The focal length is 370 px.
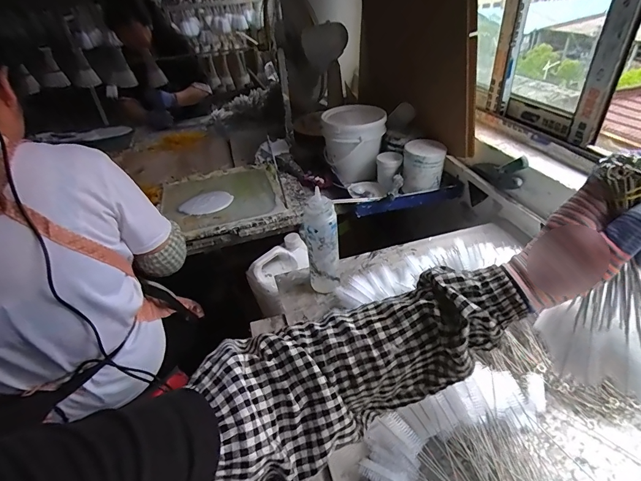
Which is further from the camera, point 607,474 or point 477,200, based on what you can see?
point 477,200

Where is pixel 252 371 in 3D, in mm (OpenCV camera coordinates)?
(-57, 110, 309)

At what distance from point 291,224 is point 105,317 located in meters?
0.516

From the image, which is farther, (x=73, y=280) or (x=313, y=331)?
(x=73, y=280)

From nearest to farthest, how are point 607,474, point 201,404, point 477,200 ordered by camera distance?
point 201,404 → point 607,474 → point 477,200

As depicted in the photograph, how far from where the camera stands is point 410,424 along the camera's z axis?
1.545 ft

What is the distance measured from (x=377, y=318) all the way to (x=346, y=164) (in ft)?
2.666

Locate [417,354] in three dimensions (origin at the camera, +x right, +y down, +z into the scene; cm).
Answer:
(8.3, 9.8, 31.6)

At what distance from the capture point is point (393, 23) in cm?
135.6

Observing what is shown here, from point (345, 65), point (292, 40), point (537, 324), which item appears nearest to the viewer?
point (537, 324)

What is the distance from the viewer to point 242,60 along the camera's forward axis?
2.590 m

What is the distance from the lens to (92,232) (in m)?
0.579

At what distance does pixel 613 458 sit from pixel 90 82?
1.556m

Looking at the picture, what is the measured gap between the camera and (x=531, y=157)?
2.663 ft

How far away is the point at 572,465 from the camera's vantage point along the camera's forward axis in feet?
1.551

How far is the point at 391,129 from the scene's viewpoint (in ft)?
3.595

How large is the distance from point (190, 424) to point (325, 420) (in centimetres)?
10.6

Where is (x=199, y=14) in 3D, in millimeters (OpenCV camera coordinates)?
(-678, -1266, 2065)

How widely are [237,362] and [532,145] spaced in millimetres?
830

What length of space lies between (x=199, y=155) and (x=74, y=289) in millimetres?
907

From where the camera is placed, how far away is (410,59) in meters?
1.425

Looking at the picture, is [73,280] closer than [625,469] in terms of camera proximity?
No

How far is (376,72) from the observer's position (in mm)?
1484
